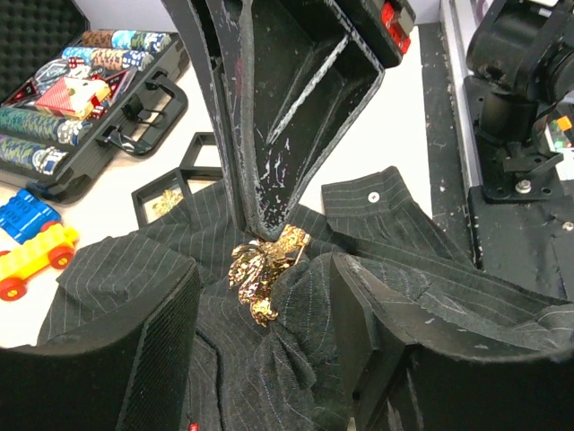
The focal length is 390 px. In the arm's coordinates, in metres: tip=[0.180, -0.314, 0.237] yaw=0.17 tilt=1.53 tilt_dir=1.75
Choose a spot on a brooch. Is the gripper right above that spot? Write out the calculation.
Brooch: pixel (264, 260)
Going straight down, the gripper lands at: (269, 266)
Error right in the image ≈ -0.001 m
Error up in the image ≈ 0.000 m
Image right, in the arm's axes = (cos(yaw), sin(yaw)) = (cos(0.17), sin(0.17)) = (0.986, 0.169)
Image up, in the arm's axes = (-sin(yaw), cos(yaw)) = (-0.169, 0.986)
Move = error right * image right + error up * image up = -0.001 * (0.986, 0.169) + 0.000 * (-0.169, 0.986) = (-0.001, 0.000) m
Goal = tip + move = (0.180, -0.314) + (-0.001, 0.000) = (0.179, -0.314) m
Length of the move = sqrt((-0.001)^2 + 0.000^2) = 0.001 m
Lined up (within 0.02 m)? 0.001 < 0.02, so yes
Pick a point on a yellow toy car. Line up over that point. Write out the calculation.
Yellow toy car: pixel (47, 250)
Going straight down, the gripper lands at: (269, 266)
Error right in the image ≈ -0.311 m
Error up in the image ≈ 0.165 m
Image right, in the arm's axes = (cos(yaw), sin(yaw)) = (cos(0.17), sin(0.17)) = (0.986, 0.169)
Image up, in the arm's axes = (-sin(yaw), cos(yaw)) = (-0.169, 0.986)
Move = error right * image right + error up * image up = -0.311 * (0.986, 0.169) + 0.165 * (-0.169, 0.986) = (-0.335, 0.110) m
Goal = tip + move = (0.180, -0.314) + (-0.335, 0.110) = (-0.155, -0.204) m
Length of the move = sqrt((-0.335)^2 + 0.110^2) = 0.353 m
Lined up before the move (within 0.02 m)? 0.353 >= 0.02, so no
